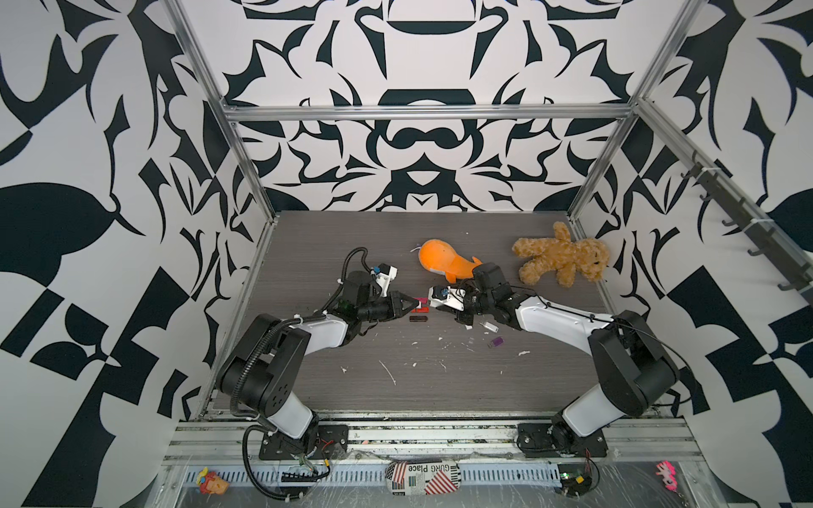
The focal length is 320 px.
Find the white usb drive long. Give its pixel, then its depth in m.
(488, 326), 0.934 m
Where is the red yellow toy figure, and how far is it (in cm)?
(208, 481), 67.8 cm
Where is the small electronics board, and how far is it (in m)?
(573, 476), 0.725 m
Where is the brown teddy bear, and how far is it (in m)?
(587, 258), 1.000 m
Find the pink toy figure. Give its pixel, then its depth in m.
(668, 472), 0.712 m
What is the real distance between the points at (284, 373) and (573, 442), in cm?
59.4
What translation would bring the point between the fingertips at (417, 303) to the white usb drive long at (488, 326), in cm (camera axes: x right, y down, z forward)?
20.9, 7.6, 6.1
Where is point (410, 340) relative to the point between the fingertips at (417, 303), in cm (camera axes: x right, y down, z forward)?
-1.8, 11.2, 4.7
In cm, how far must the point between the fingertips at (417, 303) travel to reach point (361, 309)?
17.4
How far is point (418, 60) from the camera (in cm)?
84.7
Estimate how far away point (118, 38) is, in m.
0.615
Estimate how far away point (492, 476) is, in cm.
71.7
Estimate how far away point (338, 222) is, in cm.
121.7
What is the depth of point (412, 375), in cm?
86.0
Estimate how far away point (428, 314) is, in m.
0.964
